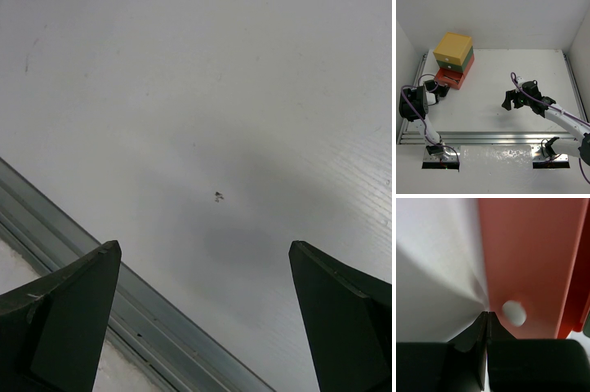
camera-to-metal rail at (33, 208) distance (centimeters):
41.3
extra camera distance the spot at pixel (58, 31) compared to the spot at pixel (78, 278) (centimeters):
27.9
the spot at pixel (58, 31)–the metal rail at (33, 208) distance (centimeters):
21.7
sensor-to-spot at pixel (168, 154) distance (centimeters):
31.9
the spot at pixel (295, 107) depth estimate (centimeters):
26.9
farther item, the spot at pixel (13, 154) vs the spot at pixel (266, 311):
spot at pixel (13, 154)
the spot at pixel (145, 148) observed depth (centimeters):
33.0
